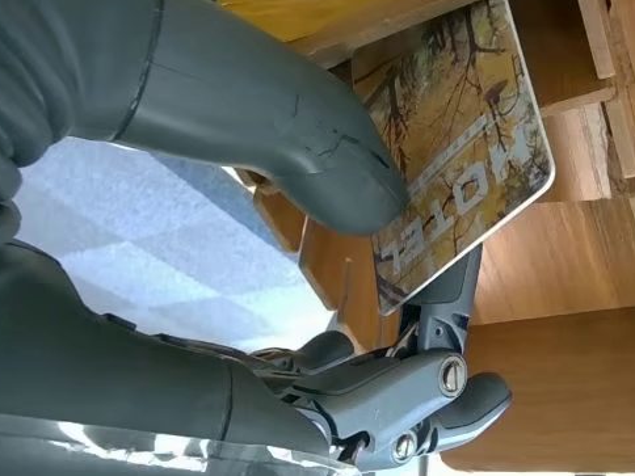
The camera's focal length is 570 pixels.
I need to know which is nearer the camera, the spot at [155, 256] or the spot at [204, 197]. Return JSON.
=> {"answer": "spot at [204, 197]"}
The spot at [218, 336] and the spot at [183, 218]: which is further from the camera? Return JSON.
=> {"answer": "spot at [218, 336]"}
Which object lies further away from the lens, the spot at [89, 234] or the spot at [225, 304]? Return JSON.
=> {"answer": "spot at [225, 304]"}
Quick one: depth of the spot at [114, 285] in m? Return JSON.
=> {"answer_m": 2.43}
Estimate how far the spot at [89, 234] lies from the spot at [204, 197] in the physical scene. In m, please. Return JSON.
=> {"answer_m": 0.52}
